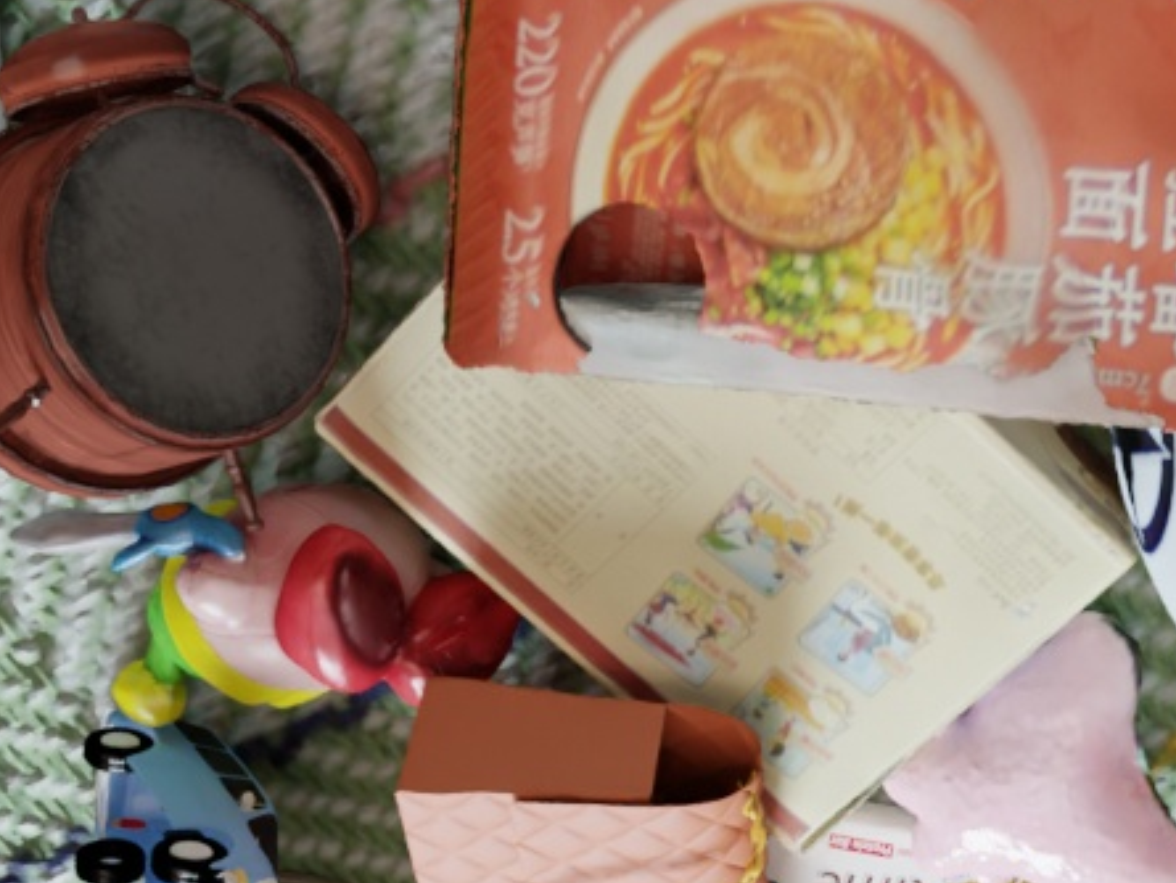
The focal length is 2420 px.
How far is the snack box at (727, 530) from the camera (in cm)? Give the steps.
Endpoints: (432, 287), (949, 722)
Real size ≈ 20.8 cm
Apparent size = sqrt((949 - 432)^2 + (722 - 287)^2) = 676 px
Distance from the camera = focal length * real size / apparent size = 2420 * 20.8 / 676 = 74.5 cm
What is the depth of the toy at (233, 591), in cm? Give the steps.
Endpoints: (12, 536), (518, 623)
Real size ≈ 16.4 cm
Apparent size = sqrt((518 - 12)^2 + (623 - 536)^2) = 513 px
Distance from the camera = focal length * real size / apparent size = 2420 * 16.4 / 513 = 77.4 cm
